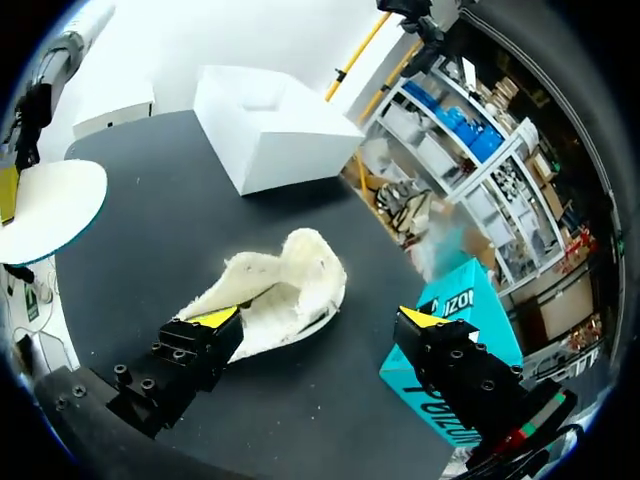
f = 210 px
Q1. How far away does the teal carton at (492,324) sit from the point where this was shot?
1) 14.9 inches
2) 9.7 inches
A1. 1)

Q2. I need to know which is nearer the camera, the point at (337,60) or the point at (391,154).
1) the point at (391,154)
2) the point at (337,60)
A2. 2)

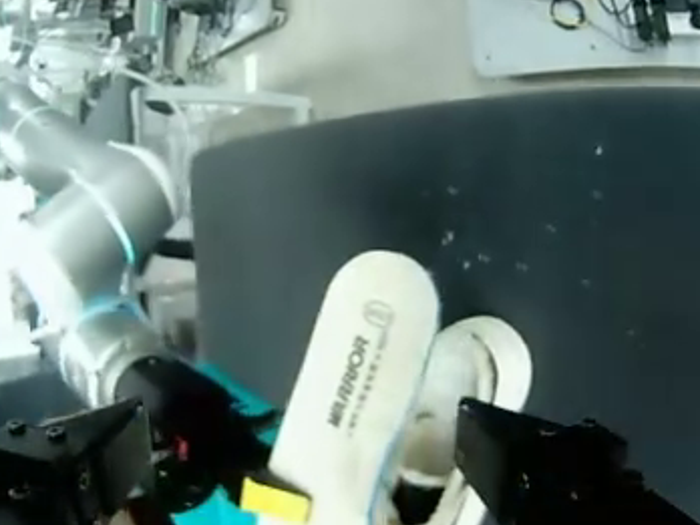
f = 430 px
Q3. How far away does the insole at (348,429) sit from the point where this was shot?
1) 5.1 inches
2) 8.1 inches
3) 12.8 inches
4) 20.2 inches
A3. 2)

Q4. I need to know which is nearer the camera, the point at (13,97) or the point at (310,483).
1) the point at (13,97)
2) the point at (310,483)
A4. 2)

